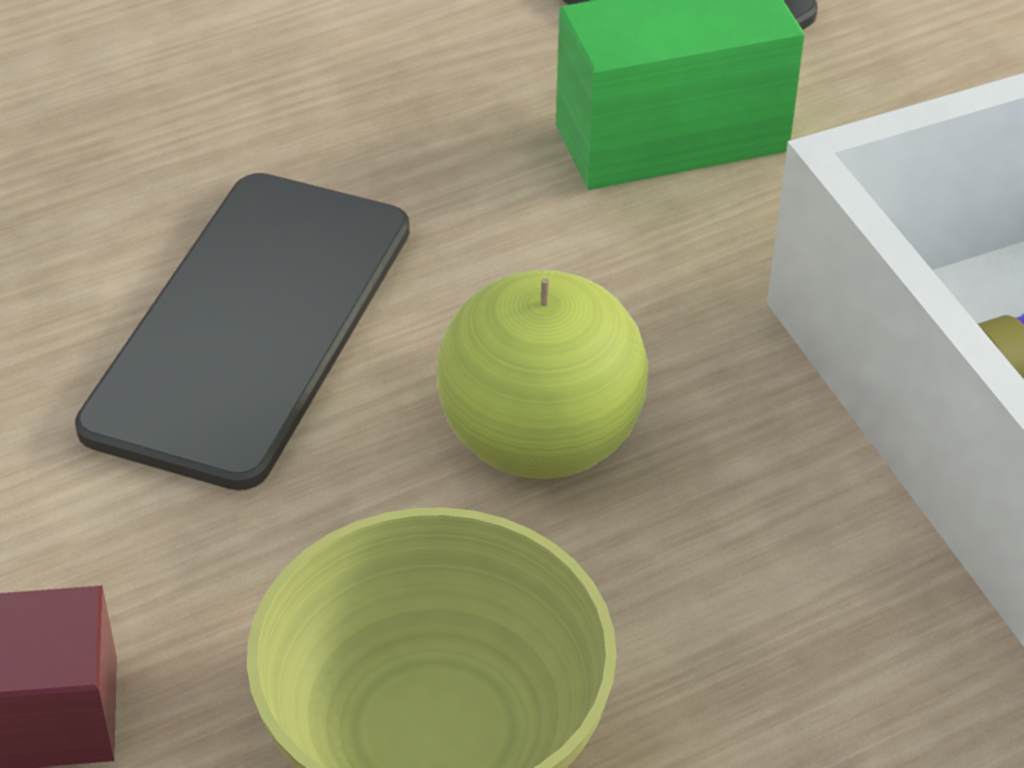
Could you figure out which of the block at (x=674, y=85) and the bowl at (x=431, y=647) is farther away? the block
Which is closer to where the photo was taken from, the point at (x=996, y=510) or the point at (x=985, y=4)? the point at (x=996, y=510)
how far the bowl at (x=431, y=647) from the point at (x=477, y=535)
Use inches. 1.5 in
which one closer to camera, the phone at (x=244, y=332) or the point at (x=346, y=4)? the phone at (x=244, y=332)
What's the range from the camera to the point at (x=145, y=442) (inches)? 28.4 in
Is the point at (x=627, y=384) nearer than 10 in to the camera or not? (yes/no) no
